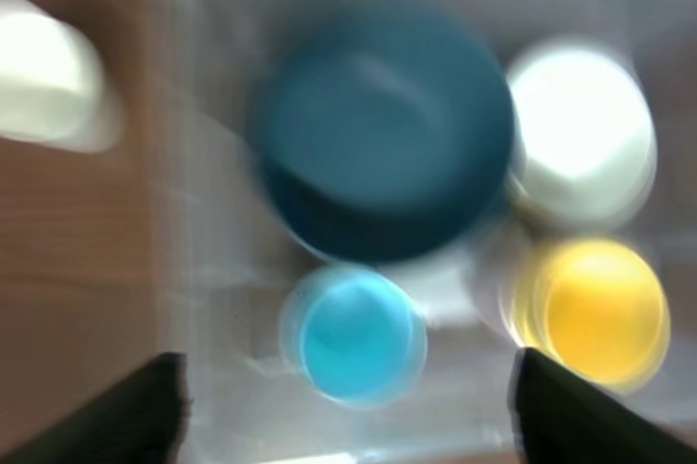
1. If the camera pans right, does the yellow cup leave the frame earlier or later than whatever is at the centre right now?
Later
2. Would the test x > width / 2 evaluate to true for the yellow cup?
Yes
